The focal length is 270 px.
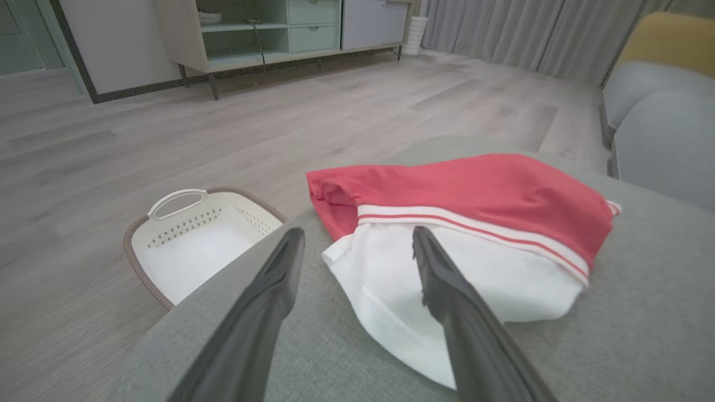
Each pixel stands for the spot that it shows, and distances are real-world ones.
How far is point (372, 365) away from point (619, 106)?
6.052ft

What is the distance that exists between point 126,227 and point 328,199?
748mm

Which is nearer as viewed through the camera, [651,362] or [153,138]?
[651,362]

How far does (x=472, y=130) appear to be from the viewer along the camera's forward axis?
1.386m

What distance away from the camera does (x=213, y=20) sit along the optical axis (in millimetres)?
1333

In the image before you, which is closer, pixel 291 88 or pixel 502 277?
pixel 502 277

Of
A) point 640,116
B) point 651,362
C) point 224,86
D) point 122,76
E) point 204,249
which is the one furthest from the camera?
point 224,86

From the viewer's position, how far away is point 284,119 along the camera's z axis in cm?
130.9

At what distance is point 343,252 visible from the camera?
17.5 cm

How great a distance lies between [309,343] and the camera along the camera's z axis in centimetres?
15.0

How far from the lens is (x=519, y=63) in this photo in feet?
9.607

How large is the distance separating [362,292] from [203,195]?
554mm

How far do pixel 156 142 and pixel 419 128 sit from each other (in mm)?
1148

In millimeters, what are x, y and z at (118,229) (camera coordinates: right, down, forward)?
(-627, 41, 697)

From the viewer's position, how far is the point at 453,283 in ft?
0.252

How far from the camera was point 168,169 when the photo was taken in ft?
3.019

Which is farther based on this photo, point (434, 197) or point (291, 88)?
point (291, 88)

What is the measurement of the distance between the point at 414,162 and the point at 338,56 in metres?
2.556

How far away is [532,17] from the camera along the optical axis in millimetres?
2679

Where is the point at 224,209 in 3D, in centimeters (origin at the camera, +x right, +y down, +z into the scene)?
(-30.8, -0.9, 63.0)

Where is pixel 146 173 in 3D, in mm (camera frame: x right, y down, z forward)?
(-701, -133, 890)

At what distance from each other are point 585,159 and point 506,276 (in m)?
1.455

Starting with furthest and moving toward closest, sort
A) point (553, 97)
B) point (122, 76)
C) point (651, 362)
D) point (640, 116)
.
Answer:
point (553, 97) > point (122, 76) > point (640, 116) > point (651, 362)
